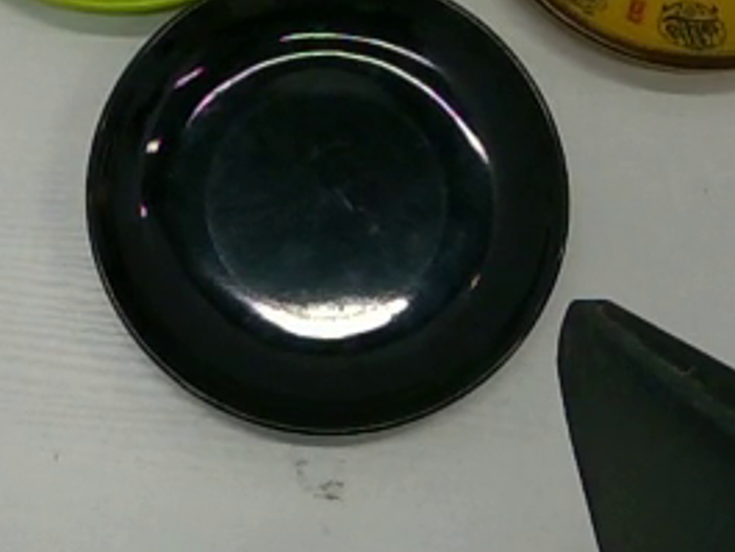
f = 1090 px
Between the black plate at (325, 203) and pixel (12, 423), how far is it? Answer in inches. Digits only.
4.7
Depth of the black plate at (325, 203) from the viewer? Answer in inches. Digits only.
13.6
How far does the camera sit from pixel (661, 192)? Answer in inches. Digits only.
14.3
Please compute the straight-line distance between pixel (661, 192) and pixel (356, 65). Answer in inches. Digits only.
4.3
